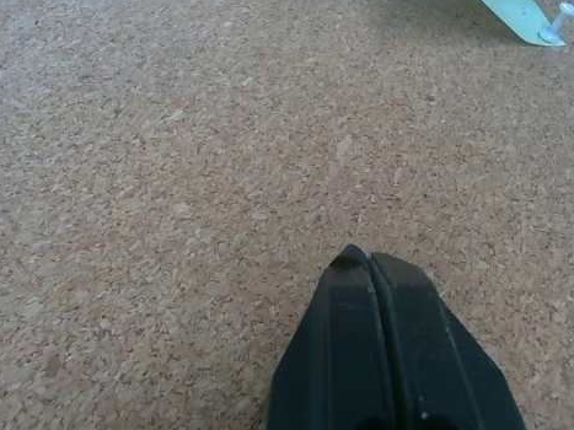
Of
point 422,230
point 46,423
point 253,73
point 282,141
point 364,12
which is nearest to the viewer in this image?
point 46,423

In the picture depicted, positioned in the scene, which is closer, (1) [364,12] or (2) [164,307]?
(2) [164,307]

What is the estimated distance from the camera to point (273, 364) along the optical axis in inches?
3.64

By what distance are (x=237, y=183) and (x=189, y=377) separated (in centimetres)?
5.0

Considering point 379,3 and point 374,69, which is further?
point 379,3

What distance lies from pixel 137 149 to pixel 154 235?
30 millimetres

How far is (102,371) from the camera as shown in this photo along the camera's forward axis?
0.305ft

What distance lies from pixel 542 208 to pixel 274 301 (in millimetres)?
70

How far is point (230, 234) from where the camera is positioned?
113 mm

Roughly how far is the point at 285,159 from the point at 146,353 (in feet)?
0.194

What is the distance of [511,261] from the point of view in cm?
10.5

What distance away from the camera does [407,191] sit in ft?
0.392

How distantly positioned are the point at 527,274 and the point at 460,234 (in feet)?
0.057

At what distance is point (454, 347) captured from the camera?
0.068 metres

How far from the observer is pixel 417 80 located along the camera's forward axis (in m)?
0.149

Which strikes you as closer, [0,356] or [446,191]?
[0,356]

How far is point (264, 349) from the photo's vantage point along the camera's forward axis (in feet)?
0.309

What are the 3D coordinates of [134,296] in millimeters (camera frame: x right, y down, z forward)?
(-31, 17, 103)

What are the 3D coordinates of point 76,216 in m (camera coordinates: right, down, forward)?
(-0.049, 0.001, 0.117)

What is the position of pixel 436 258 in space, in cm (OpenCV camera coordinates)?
(3.4, 1.0, 10.6)

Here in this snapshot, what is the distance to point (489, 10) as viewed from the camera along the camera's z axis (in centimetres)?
17.7

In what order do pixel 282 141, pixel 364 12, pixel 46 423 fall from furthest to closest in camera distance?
pixel 364 12
pixel 282 141
pixel 46 423

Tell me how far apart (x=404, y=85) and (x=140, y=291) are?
9.8cm
